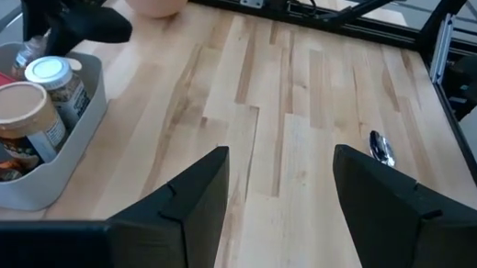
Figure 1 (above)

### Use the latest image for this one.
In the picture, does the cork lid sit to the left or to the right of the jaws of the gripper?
left

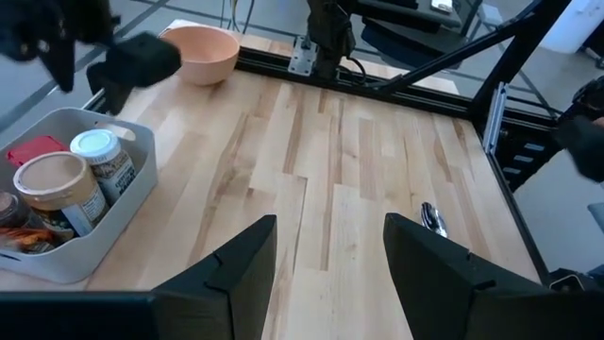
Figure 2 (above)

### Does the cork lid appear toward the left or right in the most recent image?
left

